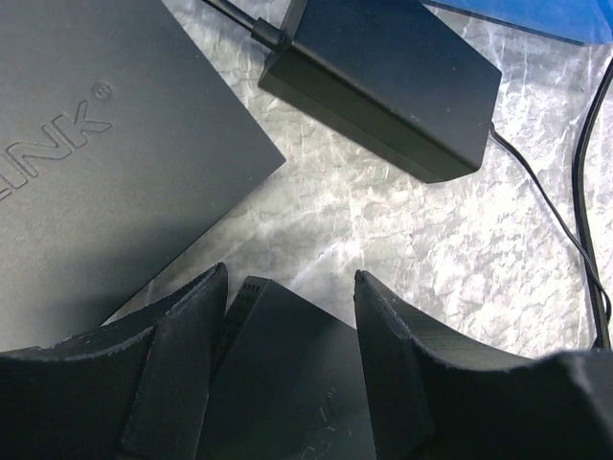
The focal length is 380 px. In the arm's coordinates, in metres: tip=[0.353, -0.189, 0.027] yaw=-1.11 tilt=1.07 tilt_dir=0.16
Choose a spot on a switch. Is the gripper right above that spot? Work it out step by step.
Switch: at (288, 364)
Spot straight below the gripper: (273, 276)
Error right in the picture ≈ -0.002 m
Error up in the picture ≈ -0.034 m
Picture right, in the arm's axes = (cos(yaw), sin(yaw)) = (cos(-1.11), sin(-1.11)) = (0.445, -0.896)
Picture up, in the arm's axes = (-sin(yaw), cos(yaw)) = (0.896, 0.445)
Move = error right · picture right + error up · picture up = -0.002 · (0.445, -0.896) + (-0.034) · (0.896, 0.445) = (-0.031, -0.013) m
New position = tip + move = (0.353, -0.189) + (-0.031, -0.013) = (0.322, -0.202) m
Distance to move = √((-0.031)² + (-0.013)²) = 0.034 m
Lined up (within 0.02 m)? 0.034 ≥ 0.02, so no
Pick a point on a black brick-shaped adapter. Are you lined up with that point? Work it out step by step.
Black brick-shaped adapter: at (383, 78)
Spot straight below the gripper: (273, 276)
Error right in the picture ≈ 0.029 m
Error up in the picture ≈ 0.081 m
Picture right, in the arm's axes = (cos(yaw), sin(yaw)) = (cos(-1.11), sin(-1.11)) = (0.445, -0.896)
Picture up, in the arm's axes = (-sin(yaw), cos(yaw)) = (0.896, 0.445)
Move = error right · picture right + error up · picture up = 0.029 · (0.445, -0.896) + 0.081 · (0.896, 0.445) = (0.085, 0.010) m
New position = tip + move = (0.353, -0.189) + (0.085, 0.010) = (0.438, -0.179) m
Distance to move = √(0.085² + 0.010²) = 0.086 m
Lined up (within 0.02 m)? 0.086 ≥ 0.02, so no
